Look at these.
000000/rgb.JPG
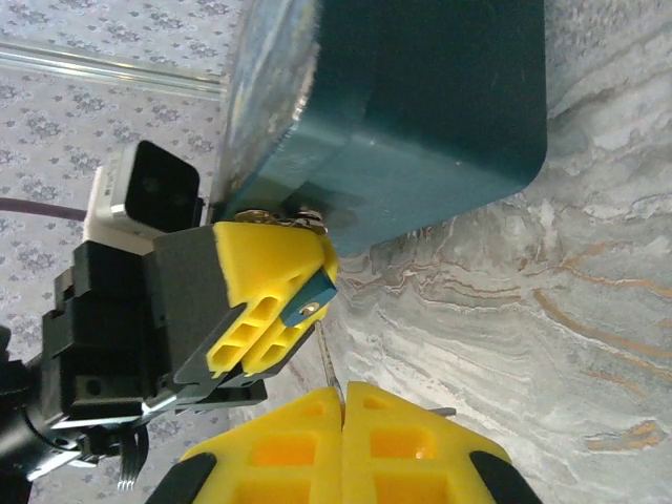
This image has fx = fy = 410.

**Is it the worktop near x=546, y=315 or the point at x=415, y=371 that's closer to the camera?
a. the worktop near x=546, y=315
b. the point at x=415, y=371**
a

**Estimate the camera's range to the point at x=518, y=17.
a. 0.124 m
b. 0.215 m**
a

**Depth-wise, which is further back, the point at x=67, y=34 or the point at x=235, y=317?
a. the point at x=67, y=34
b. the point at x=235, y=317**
a

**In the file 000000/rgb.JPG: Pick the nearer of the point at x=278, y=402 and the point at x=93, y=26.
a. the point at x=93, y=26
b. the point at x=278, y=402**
b

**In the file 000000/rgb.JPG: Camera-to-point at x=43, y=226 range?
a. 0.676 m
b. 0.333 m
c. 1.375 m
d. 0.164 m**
a

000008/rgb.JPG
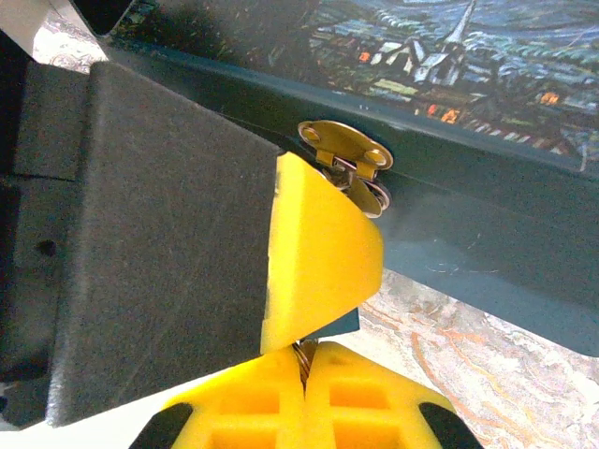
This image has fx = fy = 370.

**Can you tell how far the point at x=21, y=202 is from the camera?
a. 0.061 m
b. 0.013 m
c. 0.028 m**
a

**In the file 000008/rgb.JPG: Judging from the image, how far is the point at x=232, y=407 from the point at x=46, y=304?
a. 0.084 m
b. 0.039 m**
b

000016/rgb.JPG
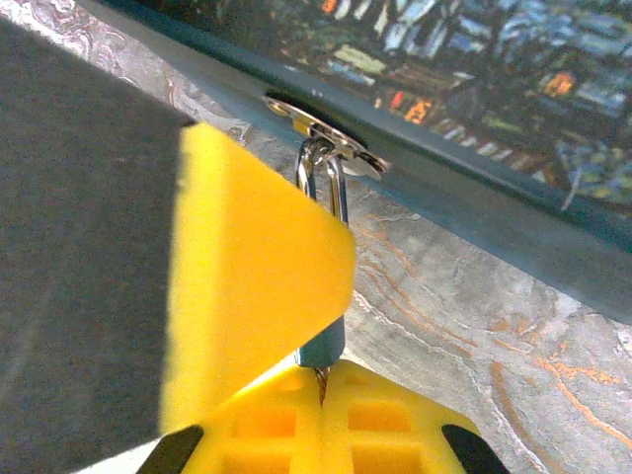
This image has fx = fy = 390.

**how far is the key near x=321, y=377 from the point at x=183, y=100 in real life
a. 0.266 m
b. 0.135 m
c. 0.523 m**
b

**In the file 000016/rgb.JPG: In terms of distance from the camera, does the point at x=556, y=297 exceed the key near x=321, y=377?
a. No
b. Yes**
b

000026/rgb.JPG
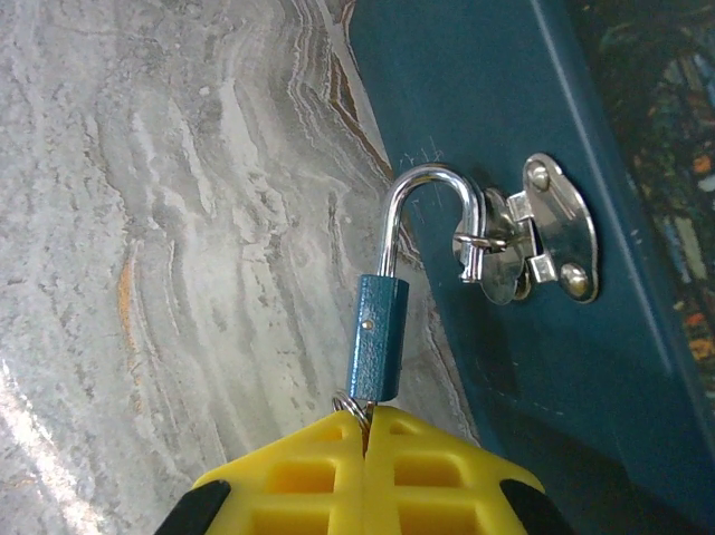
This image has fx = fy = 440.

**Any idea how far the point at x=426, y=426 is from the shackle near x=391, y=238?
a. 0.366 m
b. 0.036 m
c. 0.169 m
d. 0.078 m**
b

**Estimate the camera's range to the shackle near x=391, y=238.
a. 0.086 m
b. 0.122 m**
a

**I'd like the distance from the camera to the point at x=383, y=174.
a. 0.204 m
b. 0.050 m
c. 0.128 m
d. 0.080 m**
c

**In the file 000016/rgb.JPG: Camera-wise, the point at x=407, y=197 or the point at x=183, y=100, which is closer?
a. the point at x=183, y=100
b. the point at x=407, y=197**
b

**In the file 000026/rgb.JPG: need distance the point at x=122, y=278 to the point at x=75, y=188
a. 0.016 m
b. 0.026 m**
b

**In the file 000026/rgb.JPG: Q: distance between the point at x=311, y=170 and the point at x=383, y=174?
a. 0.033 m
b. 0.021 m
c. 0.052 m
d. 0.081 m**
b

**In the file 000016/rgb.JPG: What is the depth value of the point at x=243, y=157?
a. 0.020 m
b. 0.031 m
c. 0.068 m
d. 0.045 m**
d

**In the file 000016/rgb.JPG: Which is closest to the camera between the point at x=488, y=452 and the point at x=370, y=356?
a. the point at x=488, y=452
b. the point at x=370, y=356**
a

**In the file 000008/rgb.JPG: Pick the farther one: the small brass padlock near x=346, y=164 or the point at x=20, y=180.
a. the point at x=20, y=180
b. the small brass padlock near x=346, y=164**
b

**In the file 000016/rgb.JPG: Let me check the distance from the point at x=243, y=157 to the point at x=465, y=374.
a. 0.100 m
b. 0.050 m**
a

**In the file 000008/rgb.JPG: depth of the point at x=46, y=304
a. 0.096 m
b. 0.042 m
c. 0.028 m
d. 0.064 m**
d

